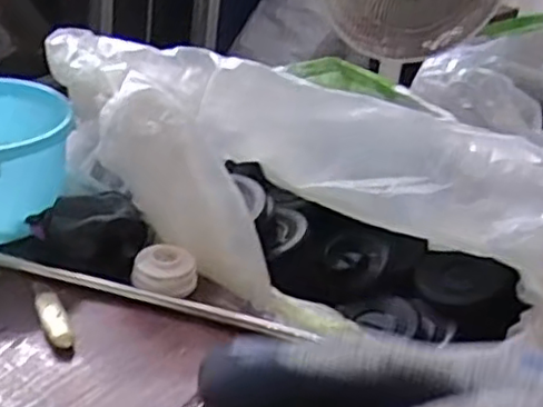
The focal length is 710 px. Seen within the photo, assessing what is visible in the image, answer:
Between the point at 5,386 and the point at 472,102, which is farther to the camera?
the point at 472,102

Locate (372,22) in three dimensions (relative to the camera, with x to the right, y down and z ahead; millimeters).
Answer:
(191, -349, 1402)

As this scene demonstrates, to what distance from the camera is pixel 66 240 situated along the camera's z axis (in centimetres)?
75.5

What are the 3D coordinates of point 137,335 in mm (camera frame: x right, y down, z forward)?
(-131, 129, 691)

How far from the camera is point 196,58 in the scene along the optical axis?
907mm

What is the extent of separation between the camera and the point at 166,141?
753 millimetres

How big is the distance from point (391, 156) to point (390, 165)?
0.059 feet

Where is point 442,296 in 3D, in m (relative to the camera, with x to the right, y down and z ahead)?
(0.231, 0.127, 1.019)

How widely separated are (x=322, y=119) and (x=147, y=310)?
344mm

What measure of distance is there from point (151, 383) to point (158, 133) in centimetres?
26.1

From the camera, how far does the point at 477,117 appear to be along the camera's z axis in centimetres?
173.0

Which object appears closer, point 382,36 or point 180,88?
point 180,88

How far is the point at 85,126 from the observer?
2.777ft

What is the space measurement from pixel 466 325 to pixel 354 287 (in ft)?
0.535

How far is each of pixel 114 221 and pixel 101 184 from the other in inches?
4.45

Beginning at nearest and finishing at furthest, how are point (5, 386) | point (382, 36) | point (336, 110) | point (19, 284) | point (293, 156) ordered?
point (5, 386), point (19, 284), point (336, 110), point (293, 156), point (382, 36)

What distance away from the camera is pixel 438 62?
1.785 meters

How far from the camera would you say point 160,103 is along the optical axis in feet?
2.497

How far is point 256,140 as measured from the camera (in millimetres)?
961

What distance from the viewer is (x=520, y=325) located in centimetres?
86.6

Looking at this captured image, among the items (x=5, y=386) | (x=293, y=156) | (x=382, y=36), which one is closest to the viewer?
(x=5, y=386)

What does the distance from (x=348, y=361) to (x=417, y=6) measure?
1323mm

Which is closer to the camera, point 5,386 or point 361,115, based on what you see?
point 5,386
